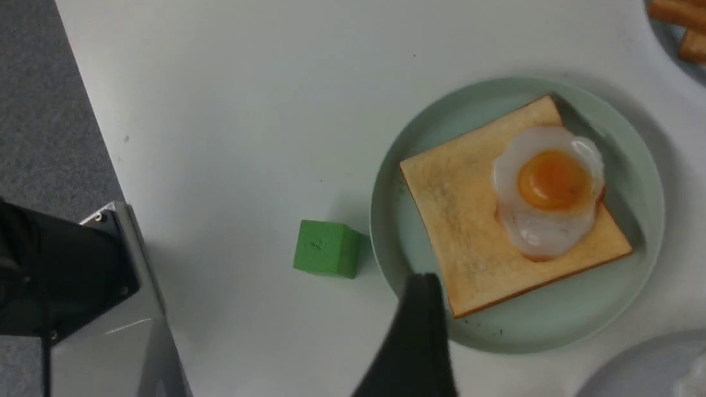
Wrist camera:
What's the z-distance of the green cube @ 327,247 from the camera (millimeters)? 400 mm
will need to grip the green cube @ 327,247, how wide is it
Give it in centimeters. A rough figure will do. 5 cm
